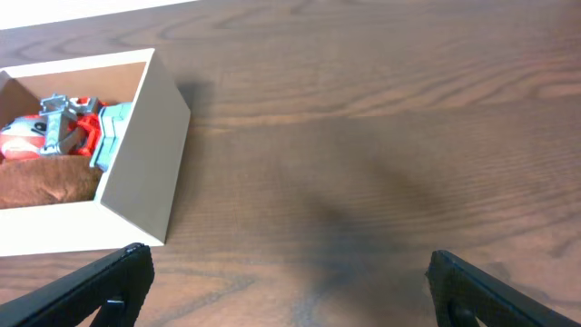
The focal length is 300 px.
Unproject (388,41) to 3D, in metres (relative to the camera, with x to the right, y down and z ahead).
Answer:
(0.148, -0.177, 0.430)

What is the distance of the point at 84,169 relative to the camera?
0.932ft

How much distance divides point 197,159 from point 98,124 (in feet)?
0.379

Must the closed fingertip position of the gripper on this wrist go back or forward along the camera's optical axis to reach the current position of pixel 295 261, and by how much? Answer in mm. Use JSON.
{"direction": "forward", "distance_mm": 180}

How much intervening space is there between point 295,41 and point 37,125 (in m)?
0.348

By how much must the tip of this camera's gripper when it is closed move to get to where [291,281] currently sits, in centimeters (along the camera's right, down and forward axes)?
(0.4, 7.3, 17.1)

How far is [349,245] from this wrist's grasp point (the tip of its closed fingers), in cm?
19.5

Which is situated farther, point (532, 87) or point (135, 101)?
point (532, 87)

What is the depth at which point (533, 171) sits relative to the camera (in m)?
0.292

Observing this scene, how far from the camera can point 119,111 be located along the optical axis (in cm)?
30.1

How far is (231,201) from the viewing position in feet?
1.044

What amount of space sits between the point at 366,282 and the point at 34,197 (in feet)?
0.986

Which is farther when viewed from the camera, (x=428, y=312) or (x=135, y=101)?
(x=135, y=101)

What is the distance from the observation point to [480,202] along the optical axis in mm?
282

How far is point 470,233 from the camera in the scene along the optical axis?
0.877 ft

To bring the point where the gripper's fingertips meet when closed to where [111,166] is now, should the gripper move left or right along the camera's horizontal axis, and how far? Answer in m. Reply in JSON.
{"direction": "left", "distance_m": 0.137}

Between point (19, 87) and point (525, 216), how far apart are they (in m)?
0.553

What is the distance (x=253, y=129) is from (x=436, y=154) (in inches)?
8.36

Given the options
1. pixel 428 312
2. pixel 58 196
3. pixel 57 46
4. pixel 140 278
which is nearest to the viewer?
pixel 140 278

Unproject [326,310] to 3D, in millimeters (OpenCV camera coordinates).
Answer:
(33, 126, 249)

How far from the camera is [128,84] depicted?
0.346m

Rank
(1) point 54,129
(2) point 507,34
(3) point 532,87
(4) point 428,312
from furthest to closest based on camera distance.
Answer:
1. (2) point 507,34
2. (3) point 532,87
3. (1) point 54,129
4. (4) point 428,312

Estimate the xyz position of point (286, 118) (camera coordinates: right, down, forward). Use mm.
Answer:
(-2, -55, 373)

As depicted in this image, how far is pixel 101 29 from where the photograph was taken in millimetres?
555

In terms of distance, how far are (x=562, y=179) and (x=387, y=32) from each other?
0.950 ft

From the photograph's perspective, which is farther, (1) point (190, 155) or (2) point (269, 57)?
(2) point (269, 57)

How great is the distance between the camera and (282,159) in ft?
1.112
